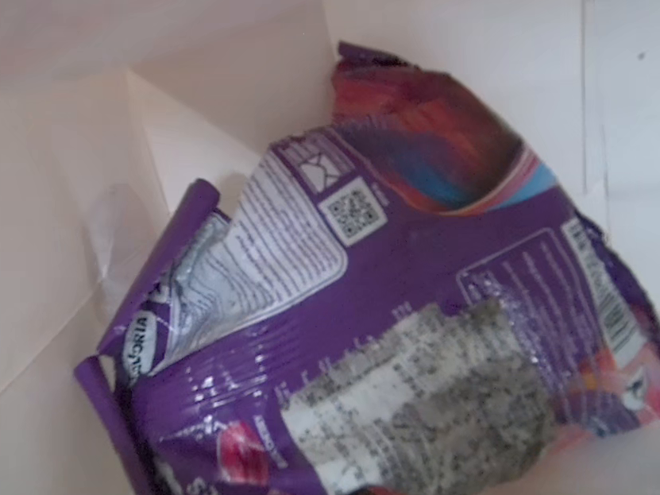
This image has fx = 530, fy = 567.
Depth comparison of pixel (x=330, y=378) and pixel (x=576, y=31): the farther is pixel (x=576, y=31).
The estimated depth of pixel (x=447, y=171) from the camera is 20.4 centimetres.
The actual distance between the purple packet at (x=391, y=305) and pixel (x=309, y=221) is close to 3.9 centimetres.
